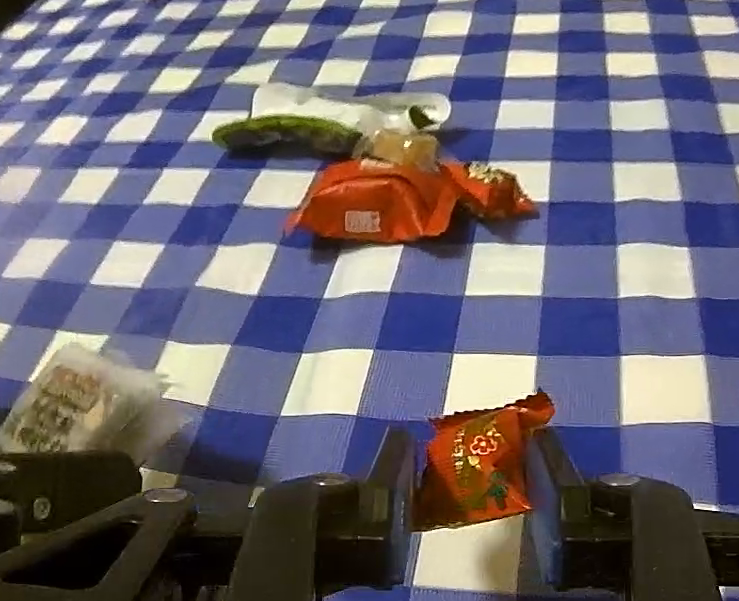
[INFO] the spot at (239,426) depth estimate: 243 mm
[INFO] camera depth of the spot at (327,503): 95 mm
[INFO] the spot at (95,131) depth from viewpoint: 412 mm
